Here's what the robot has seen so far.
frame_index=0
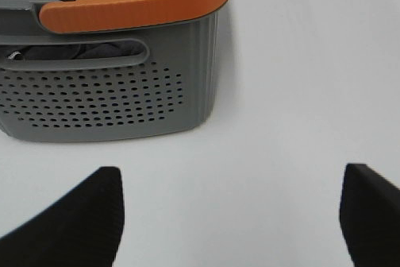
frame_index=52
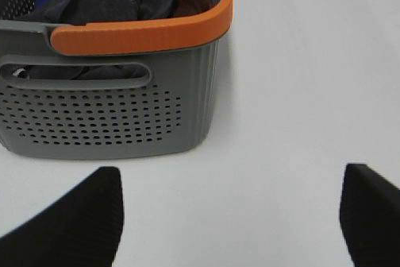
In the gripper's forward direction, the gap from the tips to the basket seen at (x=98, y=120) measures 243 mm.
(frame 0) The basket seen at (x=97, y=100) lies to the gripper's left.
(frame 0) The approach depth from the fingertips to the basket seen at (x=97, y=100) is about 238 mm.
